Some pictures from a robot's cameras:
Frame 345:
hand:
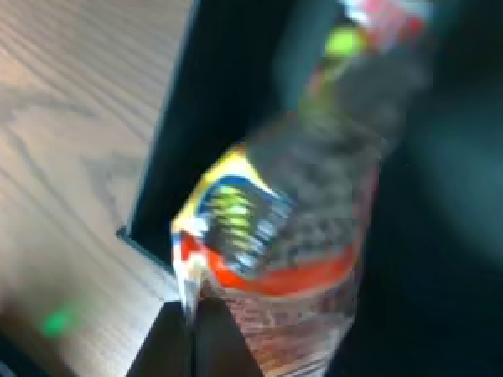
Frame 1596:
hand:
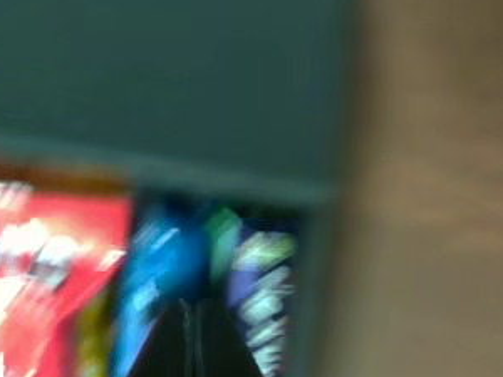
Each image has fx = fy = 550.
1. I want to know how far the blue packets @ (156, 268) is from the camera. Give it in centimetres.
The blue packets @ (156, 268) sits about 21.6 centimeters away.
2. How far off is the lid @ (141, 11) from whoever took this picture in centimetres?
Roughly 27.0 centimeters from the viewpoint.
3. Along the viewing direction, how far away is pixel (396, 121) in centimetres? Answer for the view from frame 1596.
Its depth is about 28.5 centimeters.
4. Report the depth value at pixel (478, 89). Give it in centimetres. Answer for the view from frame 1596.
Approximately 28.3 centimeters.
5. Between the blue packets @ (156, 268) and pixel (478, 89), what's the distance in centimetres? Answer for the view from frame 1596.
~18.4 centimeters
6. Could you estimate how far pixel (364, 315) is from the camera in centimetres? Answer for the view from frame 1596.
Pixel (364, 315) sits about 28.8 centimeters away.
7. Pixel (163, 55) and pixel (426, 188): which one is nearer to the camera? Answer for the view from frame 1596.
Should be pixel (163, 55).
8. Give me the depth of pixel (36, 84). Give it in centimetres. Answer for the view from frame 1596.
22.6 centimeters, roughly.
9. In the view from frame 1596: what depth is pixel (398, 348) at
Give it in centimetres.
Around 28.7 centimeters.
